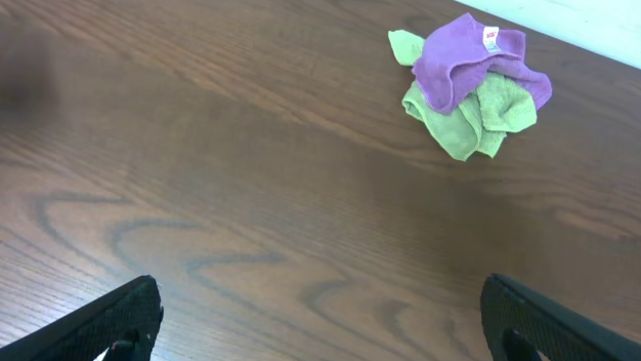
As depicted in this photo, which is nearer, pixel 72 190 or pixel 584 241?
pixel 72 190

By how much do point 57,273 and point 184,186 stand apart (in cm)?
16.1

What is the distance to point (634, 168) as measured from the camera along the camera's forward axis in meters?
0.523

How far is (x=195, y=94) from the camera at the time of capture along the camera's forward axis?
45.4 cm

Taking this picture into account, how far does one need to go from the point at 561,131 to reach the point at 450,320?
0.357 m

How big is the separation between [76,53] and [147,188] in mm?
229

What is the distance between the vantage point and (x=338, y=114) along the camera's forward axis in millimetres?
477

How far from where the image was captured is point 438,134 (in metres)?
0.480

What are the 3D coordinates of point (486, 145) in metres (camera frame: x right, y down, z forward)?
(0.240, -0.051, 0.481)

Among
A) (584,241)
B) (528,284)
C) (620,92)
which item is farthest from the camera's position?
(620,92)

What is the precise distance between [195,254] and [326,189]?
17.8cm

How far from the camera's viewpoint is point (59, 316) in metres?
0.343

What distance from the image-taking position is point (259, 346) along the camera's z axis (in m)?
0.362

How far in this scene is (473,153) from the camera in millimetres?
487

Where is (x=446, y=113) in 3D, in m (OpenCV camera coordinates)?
(0.181, -0.096, 0.477)

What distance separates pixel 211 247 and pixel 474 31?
505 mm

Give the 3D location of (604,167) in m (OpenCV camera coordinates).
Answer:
(0.439, -0.020, 0.515)

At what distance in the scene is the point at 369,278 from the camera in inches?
15.92

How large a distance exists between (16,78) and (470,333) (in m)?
0.659

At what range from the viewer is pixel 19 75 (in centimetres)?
42.6

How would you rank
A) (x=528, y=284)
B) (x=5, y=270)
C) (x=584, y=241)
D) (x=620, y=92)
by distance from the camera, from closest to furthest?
(x=5, y=270) < (x=528, y=284) < (x=584, y=241) < (x=620, y=92)

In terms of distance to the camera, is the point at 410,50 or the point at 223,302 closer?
the point at 223,302

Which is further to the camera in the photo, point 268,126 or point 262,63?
point 262,63
